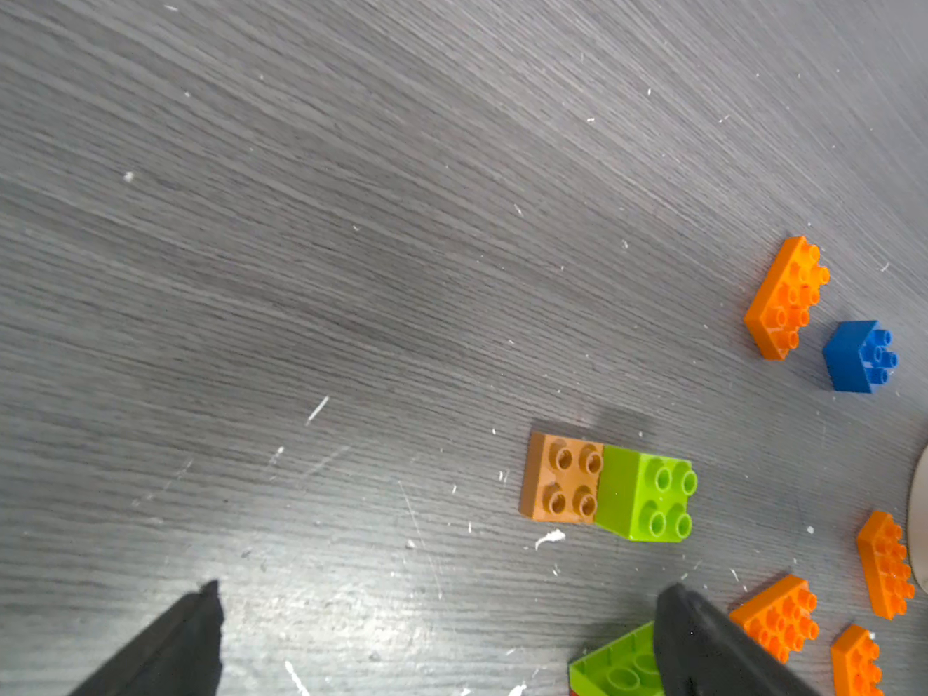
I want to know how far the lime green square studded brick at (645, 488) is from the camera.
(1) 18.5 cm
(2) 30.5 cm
1
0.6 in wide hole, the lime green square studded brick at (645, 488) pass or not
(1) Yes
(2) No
2
